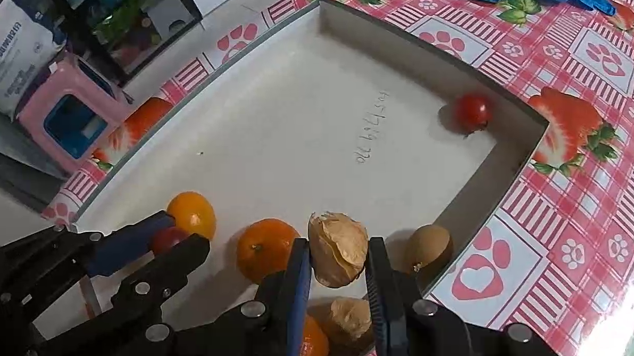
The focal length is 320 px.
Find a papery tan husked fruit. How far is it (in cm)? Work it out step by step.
Pixel: (338, 249)
Opposite edges: (338, 213), (338, 288)
Size in pixels = 288 - 213 = 75 px
True size: about 2.7 cm
Distance = focal length * true size / size in pixels = 320 * 2.7 / 75 = 11.5 cm
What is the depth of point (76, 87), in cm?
75.8
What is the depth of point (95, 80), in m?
0.856
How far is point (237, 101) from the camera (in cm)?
24.9
